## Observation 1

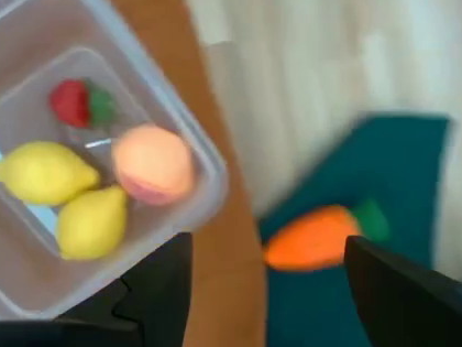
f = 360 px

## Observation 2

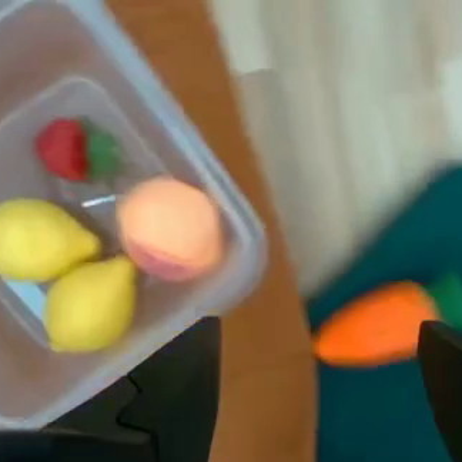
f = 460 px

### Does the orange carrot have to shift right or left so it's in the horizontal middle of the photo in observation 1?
Left

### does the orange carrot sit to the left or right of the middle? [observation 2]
Right

